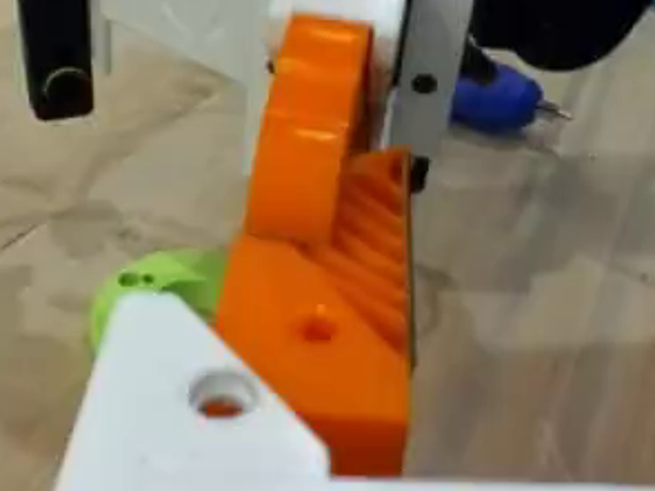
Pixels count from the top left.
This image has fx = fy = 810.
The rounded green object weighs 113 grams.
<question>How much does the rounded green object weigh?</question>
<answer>113 grams</answer>
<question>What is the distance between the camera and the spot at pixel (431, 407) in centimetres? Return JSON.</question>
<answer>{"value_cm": 36}</answer>
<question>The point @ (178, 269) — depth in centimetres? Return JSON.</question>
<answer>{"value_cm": 37}</answer>
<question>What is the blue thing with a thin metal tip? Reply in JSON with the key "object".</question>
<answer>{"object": "a blue pen-like tool"}</answer>
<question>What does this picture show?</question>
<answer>A close view of plastic and metal gripper parts above a brownish floor, with a few other things in the background.</answer>
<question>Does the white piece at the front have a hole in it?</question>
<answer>Yes, it does.</answer>
